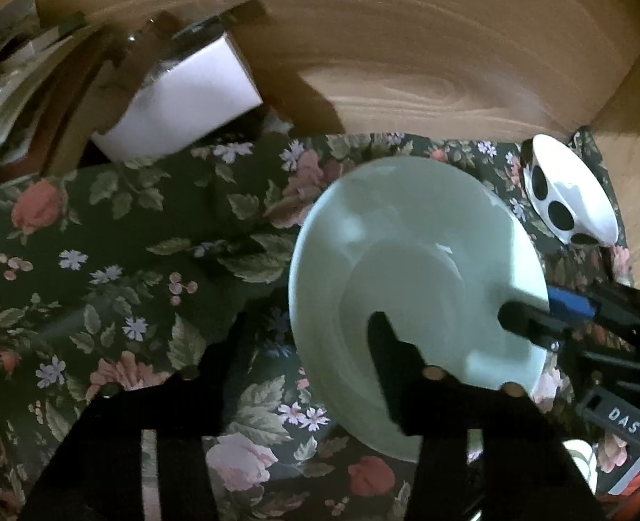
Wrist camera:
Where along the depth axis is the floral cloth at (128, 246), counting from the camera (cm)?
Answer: 8.5cm
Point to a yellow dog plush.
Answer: Not in frame
